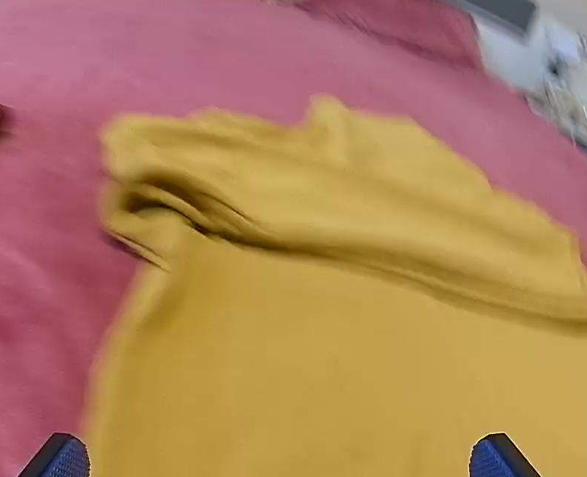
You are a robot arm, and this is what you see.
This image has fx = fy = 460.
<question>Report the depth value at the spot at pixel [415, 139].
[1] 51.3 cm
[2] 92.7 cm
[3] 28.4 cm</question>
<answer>1</answer>
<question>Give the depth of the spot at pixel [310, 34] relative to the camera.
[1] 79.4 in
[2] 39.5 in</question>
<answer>2</answer>
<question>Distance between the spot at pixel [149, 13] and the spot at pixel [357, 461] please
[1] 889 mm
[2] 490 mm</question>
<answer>1</answer>
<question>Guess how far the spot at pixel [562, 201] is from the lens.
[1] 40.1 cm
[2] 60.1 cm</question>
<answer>2</answer>
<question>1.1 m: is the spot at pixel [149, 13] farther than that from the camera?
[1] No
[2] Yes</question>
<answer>1</answer>
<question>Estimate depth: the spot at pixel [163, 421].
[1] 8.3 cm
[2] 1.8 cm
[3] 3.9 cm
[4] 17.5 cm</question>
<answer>4</answer>
